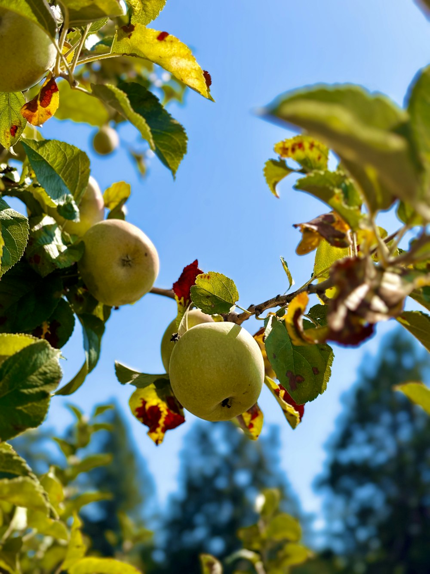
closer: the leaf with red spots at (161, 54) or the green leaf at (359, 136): green leaf
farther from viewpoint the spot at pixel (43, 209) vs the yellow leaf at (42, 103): spot at pixel (43, 209)
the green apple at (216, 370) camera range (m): 0.602
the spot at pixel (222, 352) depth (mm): 605
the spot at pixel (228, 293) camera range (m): 0.633
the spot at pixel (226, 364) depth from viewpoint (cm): 60.3
